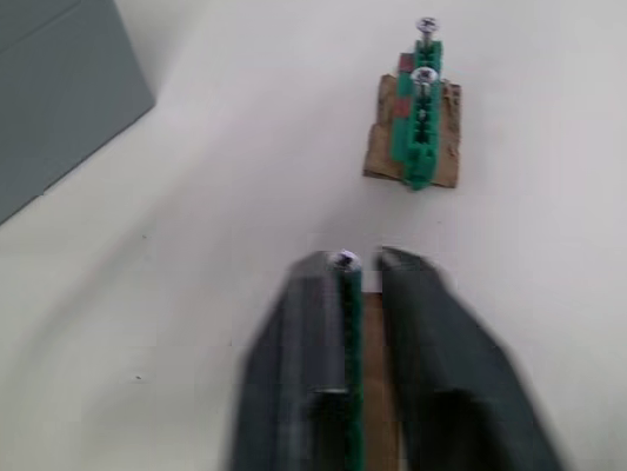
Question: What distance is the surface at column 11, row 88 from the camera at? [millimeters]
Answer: 113

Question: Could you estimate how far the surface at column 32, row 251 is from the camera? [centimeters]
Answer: 13.0

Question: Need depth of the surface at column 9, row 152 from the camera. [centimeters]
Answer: 12.2

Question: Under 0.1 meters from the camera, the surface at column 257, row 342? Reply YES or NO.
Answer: YES

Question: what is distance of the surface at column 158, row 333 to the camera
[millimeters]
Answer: 115

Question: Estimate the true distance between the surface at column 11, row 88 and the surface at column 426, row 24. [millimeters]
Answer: 115

